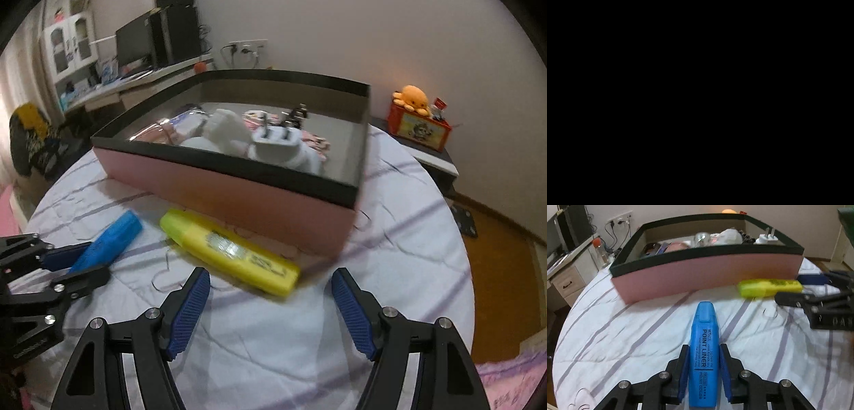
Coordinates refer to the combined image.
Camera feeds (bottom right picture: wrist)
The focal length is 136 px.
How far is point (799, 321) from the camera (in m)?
0.13
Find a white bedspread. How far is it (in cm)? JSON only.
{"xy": [618, 336], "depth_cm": 13.3}
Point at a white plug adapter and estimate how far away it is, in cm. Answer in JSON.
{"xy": [768, 238], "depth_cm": 15.9}
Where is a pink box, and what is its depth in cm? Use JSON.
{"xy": [706, 274], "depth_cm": 16.2}
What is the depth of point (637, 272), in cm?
14.0
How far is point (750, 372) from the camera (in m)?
0.07
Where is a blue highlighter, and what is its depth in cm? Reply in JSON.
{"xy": [703, 351], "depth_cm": 10.3}
